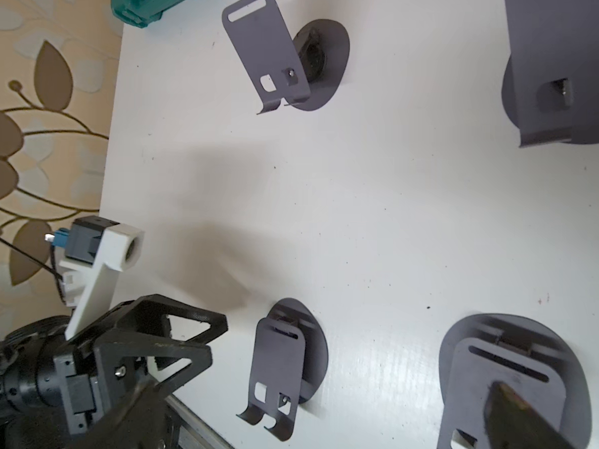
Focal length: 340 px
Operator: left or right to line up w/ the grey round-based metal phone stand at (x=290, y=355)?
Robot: left
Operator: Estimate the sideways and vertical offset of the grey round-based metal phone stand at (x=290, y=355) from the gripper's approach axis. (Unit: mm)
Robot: left 27 and down 149
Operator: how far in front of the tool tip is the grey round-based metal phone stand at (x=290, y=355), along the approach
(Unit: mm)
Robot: 150
